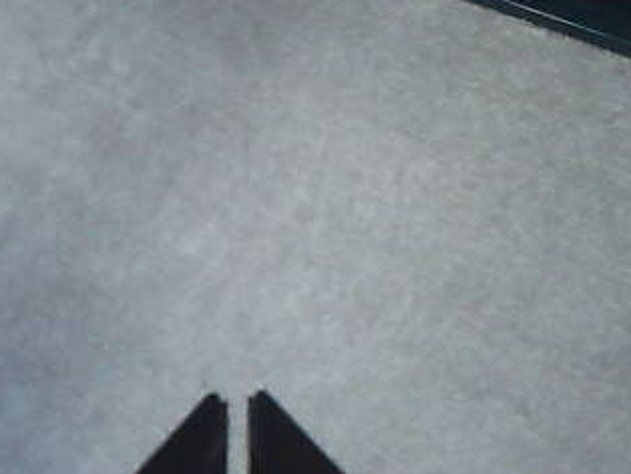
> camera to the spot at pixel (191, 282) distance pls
30.5 centimeters
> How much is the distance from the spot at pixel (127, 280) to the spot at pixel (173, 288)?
1.8 centimeters
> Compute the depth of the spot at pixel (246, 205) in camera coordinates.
30.4 centimeters
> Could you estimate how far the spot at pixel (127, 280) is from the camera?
31.1 centimeters
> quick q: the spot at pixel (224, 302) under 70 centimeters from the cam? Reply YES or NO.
YES
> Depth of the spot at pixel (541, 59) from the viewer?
28.8 centimeters
